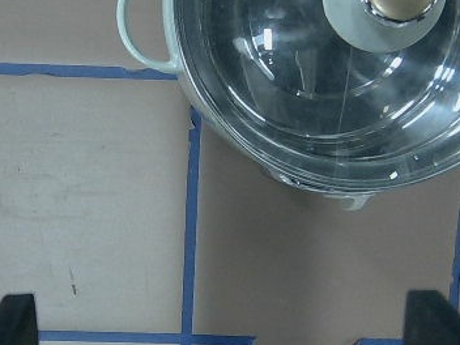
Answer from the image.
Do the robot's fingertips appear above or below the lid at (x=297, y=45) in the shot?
below
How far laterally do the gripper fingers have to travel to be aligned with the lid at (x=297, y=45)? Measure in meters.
0.072 m to the right
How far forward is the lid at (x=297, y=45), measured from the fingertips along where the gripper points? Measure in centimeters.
31.6 cm
